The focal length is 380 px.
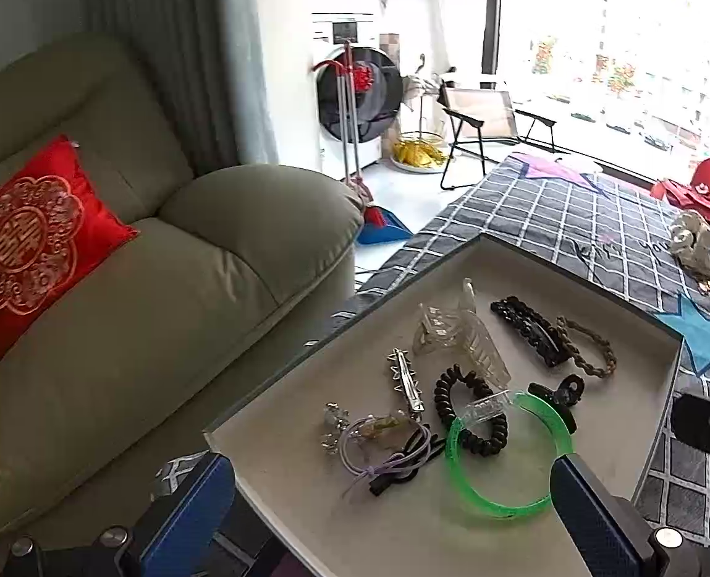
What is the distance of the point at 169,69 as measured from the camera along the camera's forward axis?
82.2 cm

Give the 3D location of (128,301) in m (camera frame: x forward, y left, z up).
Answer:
(0.511, 0.347, -0.007)

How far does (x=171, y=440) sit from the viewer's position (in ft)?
1.577

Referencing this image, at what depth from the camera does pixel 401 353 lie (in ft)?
0.869

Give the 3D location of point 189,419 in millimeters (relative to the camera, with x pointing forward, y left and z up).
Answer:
(497, 246, -181)

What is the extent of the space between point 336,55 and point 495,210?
4.723ft

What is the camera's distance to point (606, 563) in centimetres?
5.5

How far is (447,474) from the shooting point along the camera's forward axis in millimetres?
194

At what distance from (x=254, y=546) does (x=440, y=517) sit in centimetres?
10.5

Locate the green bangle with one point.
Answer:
(502, 454)

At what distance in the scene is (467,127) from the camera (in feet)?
4.964

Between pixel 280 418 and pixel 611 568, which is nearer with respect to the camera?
pixel 611 568

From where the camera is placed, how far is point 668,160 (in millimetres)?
1580

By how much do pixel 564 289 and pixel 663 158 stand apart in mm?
2208

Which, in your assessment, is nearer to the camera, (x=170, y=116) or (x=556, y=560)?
(x=556, y=560)

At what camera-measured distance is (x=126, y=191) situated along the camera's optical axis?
0.805 metres

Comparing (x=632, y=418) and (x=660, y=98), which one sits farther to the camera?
(x=660, y=98)

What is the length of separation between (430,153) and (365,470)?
7.045 feet
